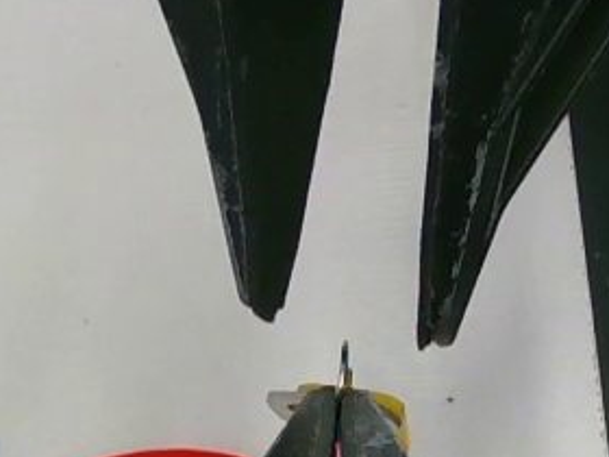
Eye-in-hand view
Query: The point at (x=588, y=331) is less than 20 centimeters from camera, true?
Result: nope
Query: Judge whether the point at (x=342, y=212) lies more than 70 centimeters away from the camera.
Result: nope
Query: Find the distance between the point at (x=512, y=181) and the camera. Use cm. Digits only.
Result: 15.8
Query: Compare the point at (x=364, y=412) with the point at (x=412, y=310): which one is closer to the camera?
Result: point at (x=364, y=412)
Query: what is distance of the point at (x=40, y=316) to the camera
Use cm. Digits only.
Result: 45.9
